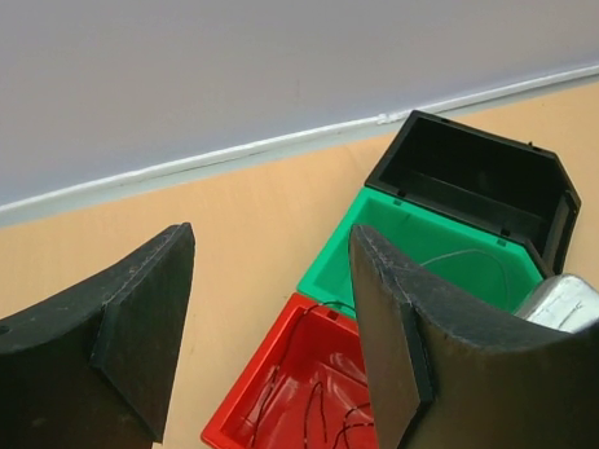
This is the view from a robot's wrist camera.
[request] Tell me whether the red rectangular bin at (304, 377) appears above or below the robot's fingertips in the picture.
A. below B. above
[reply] A.
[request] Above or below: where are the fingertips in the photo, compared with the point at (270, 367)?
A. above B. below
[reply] A.
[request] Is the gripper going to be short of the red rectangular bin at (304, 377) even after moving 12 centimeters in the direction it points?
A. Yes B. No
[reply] B.
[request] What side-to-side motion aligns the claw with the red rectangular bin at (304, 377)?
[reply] right 1.8 centimeters
